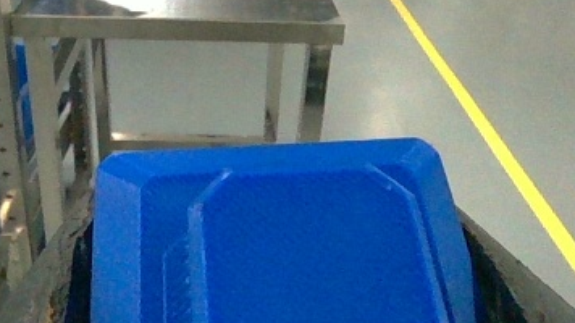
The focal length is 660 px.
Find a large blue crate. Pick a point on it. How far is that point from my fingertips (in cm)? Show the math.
Where the fingertips would meet: pixel (259, 218), depth ≈ 10.0 cm
Large blue crate: pixel (283, 291), depth ≈ 6.7 cm
Ahead = object depth - fingertip depth = 6.7 - 10.0 = -3.3 cm
Right of the fingertips ≈ 0.0 cm
Down from the fingertips ≈ 0.0 cm
Straight-line distance = sqrt(ahead^2 + right^2 + down^2) = sqrt((-3.3)^2 + 0.0^2 + 0.0^2) = 3.3 cm
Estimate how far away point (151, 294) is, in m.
0.068
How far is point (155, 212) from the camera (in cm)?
7.2
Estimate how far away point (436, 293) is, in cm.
7.0
